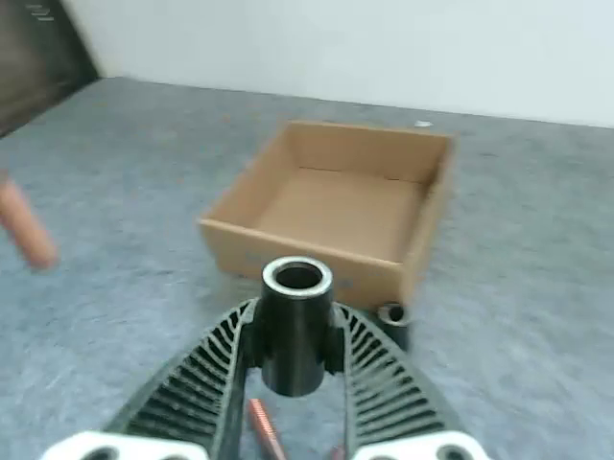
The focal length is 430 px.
(1) Estimate how far from the lens the point at (82,295) is.
[a] 4 in
[b] 14 in
[c] 2 in
[d] 7 in
Solution: b
(2) What's the 3D distance the black sleeve seen at (297,336) to the point at (469,92)?
[a] 58 in
[b] 16 in
[c] 31 in
[d] 111 in
Solution: b
(3) Which one is closer up, the black sleeve seen at (297,336) or the point at (93,145)?
[a] the black sleeve seen at (297,336)
[b] the point at (93,145)
Solution: a
